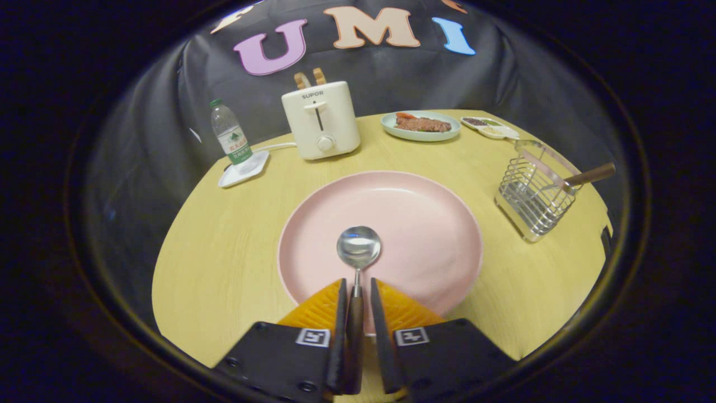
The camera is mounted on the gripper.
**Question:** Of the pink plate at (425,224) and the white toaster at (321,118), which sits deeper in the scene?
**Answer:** white toaster

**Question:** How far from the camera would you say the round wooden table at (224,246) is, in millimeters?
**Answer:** 224

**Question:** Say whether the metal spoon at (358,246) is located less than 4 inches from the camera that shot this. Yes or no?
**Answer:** No

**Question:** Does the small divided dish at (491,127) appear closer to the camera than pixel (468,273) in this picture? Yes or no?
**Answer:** No

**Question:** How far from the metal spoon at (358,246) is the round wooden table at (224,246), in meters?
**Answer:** 0.219

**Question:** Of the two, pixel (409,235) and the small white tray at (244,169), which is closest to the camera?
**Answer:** pixel (409,235)

